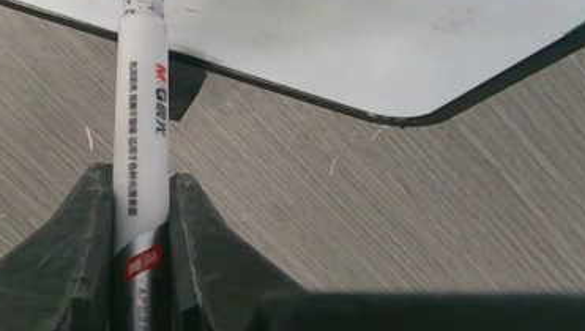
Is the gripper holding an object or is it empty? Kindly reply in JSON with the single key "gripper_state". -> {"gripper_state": "holding an object"}
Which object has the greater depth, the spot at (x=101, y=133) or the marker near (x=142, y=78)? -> The spot at (x=101, y=133).
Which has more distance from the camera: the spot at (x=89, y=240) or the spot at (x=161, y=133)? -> The spot at (x=161, y=133).
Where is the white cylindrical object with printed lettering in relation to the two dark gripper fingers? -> Between the two fingers.
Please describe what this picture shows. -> A gripper with dark fingers holds a white, marker-like object with printed lettering above a grey-brown streaked surface, with part of a dark-edged white board visible at the top.
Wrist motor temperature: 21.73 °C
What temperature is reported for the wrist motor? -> The wrist motor temperature is reported as 21.73 °C.
